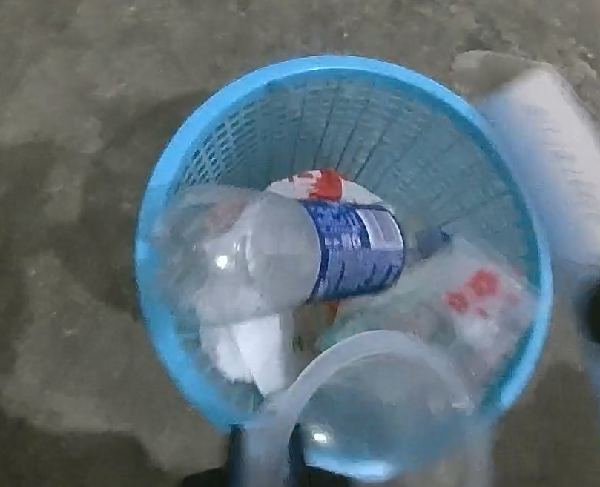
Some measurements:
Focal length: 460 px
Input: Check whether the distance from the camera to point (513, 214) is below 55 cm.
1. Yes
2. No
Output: 1
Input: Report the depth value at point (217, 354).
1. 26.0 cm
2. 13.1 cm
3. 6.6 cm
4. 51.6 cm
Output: 1
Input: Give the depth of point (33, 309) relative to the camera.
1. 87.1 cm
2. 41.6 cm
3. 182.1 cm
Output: 2
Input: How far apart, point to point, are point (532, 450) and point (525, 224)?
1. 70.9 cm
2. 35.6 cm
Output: 2
